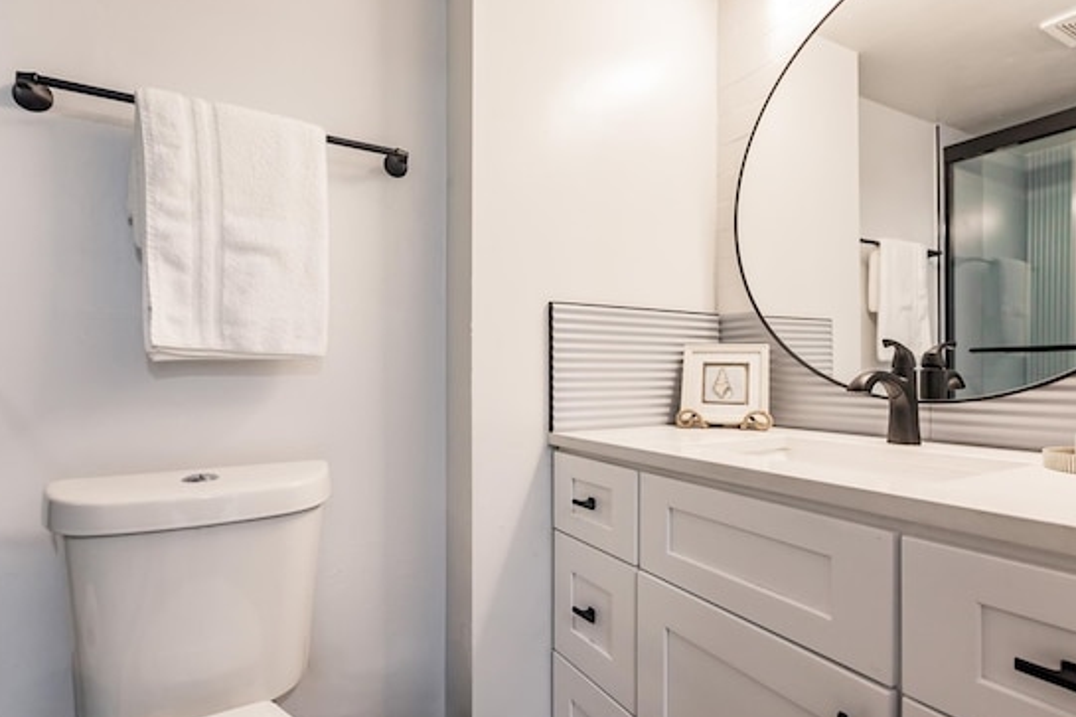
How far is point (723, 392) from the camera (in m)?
1.46
